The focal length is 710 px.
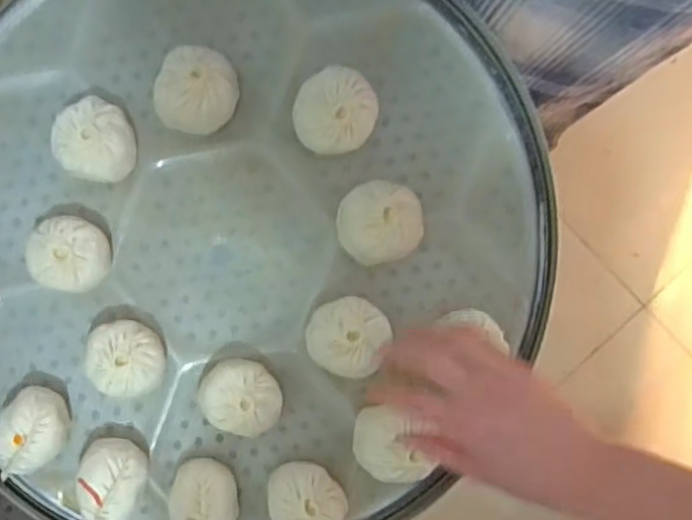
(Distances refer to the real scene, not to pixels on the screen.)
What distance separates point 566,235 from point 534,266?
1.998 ft

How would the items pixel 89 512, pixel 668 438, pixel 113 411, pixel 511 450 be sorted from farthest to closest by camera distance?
1. pixel 668 438
2. pixel 113 411
3. pixel 89 512
4. pixel 511 450

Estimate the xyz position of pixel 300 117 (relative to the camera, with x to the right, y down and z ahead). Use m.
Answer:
(-0.040, -0.111, 0.580)

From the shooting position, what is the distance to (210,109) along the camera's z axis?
0.550 m

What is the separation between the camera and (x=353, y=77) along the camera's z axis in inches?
22.33

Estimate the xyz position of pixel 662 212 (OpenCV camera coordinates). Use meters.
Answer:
(0.488, -0.067, 1.243)

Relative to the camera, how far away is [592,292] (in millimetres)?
1205

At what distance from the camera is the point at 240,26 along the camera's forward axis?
60.3 cm

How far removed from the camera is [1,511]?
0.655 m

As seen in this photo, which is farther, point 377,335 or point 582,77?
point 582,77

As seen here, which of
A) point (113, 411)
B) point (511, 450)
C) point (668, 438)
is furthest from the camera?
point (668, 438)

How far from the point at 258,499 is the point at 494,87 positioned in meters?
0.395

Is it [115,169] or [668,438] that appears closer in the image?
[115,169]

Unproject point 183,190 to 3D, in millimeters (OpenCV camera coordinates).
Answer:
(-140, -59, 594)

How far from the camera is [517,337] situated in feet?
2.082

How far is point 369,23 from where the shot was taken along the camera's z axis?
0.619 m

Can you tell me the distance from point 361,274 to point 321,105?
14.3 centimetres

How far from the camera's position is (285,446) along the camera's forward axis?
600mm

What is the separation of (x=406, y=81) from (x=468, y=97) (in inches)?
2.06

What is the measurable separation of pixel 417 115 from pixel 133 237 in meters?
0.258

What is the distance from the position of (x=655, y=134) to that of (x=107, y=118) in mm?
939

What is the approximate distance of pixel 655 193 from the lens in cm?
123.9
